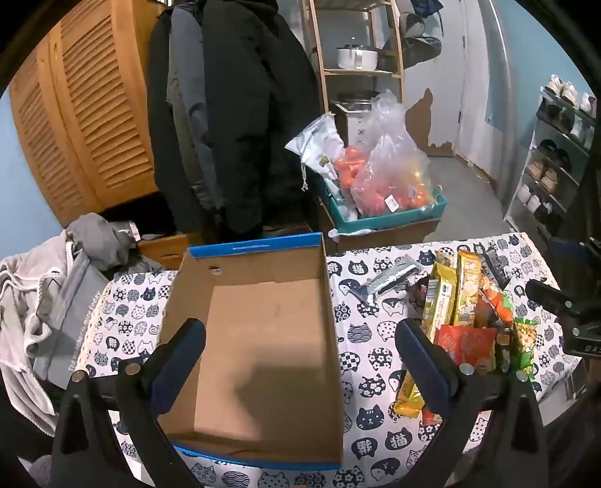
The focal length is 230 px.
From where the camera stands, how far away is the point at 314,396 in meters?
0.282

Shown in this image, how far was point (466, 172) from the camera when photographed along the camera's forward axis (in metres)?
1.385

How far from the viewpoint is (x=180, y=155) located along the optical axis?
0.503 m

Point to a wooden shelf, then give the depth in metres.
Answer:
[362,73], 0.579 metres

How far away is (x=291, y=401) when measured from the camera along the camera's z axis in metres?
0.280

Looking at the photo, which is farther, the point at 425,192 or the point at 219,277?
the point at 425,192

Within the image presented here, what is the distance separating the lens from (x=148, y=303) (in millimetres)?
422

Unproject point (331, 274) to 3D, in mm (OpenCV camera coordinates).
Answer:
(58, 39, 411)

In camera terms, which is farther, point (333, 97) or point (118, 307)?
point (333, 97)

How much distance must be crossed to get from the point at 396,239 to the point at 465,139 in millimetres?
1573

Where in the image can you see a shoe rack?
(552,161)

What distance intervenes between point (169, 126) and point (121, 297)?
443 mm

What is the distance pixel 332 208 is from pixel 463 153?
5.579ft

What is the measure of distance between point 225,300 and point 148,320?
7.43 inches

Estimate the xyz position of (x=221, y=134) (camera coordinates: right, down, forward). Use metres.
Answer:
(-0.176, -0.268, 0.452)

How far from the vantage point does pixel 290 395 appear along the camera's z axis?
0.943ft

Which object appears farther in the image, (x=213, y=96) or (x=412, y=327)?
(x=213, y=96)

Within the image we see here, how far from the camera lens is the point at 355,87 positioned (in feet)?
2.614

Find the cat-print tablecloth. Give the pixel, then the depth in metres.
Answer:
(368, 338), 0.328 metres

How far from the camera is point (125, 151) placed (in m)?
0.522

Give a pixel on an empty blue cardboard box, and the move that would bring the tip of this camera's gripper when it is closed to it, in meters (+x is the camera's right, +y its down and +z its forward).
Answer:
(263, 338), offset (-0.058, 0.104, 0.224)
